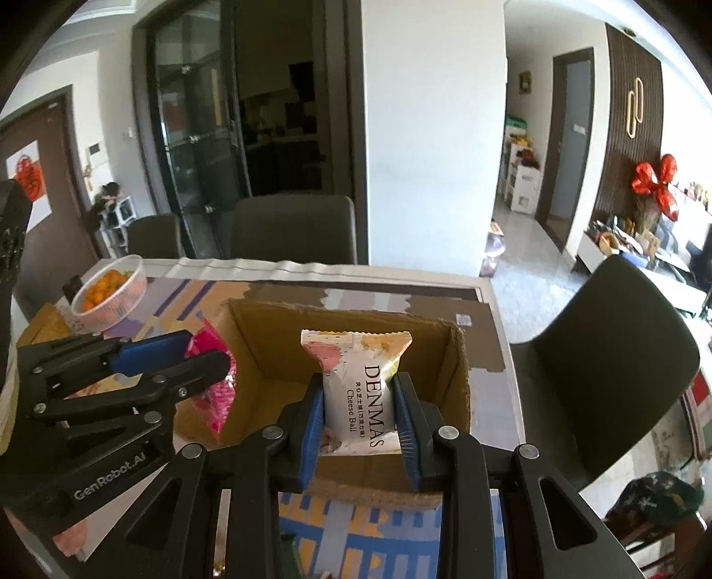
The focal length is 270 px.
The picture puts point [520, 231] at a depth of 2.47 m.
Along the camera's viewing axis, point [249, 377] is 0.31 m out.
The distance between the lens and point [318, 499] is 0.24 m.
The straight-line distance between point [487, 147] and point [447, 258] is 0.61 m.
